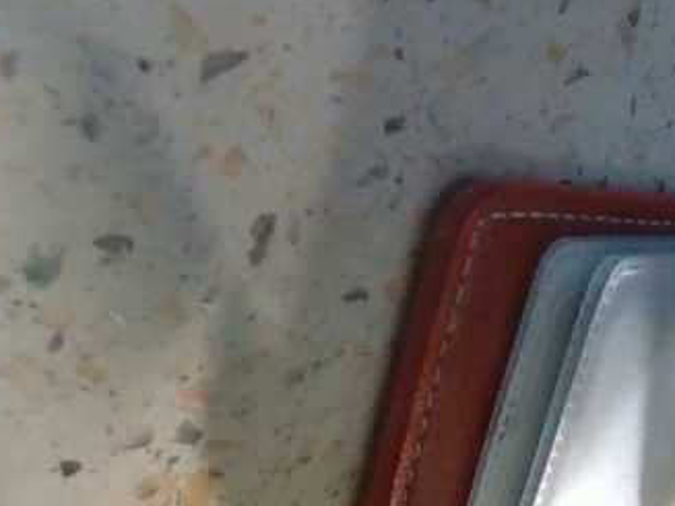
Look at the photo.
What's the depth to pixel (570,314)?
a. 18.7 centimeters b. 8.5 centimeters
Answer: b.
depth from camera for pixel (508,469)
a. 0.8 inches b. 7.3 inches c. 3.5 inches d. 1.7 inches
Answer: c.
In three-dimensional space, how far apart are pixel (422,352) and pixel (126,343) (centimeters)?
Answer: 2.9 centimeters
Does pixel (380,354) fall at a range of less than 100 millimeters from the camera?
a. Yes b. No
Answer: a.
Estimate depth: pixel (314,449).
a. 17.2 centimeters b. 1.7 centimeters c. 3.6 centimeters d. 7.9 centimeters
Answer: d.
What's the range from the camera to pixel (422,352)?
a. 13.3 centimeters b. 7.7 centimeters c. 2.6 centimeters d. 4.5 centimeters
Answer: b.
